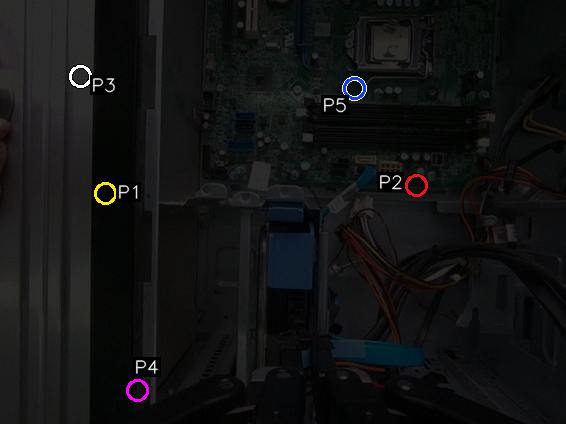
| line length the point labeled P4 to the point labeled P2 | 10.2 inches |
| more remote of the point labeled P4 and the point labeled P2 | the point labeled P2 |
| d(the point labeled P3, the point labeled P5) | 10.1 inches |
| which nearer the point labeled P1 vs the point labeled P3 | the point labeled P1 |
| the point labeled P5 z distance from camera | 12.0 inches |
